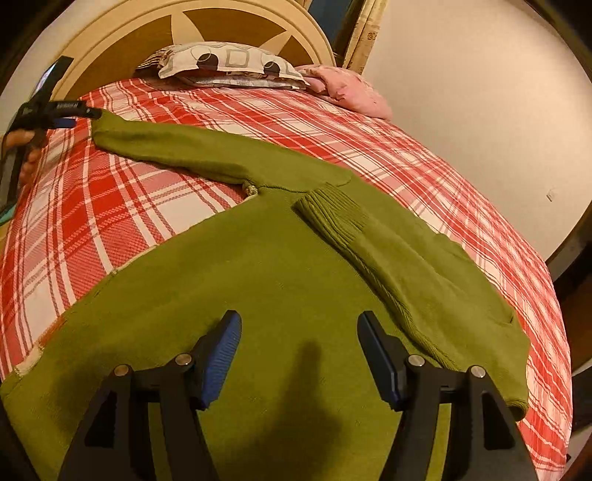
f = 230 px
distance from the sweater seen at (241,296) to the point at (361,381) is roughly 95mm
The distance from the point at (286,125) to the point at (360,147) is 169mm.
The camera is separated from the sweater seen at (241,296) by 138mm.
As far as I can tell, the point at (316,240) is 197mm from the camera.
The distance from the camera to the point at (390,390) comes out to 64mm.
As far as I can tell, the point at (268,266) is 160mm from the camera.
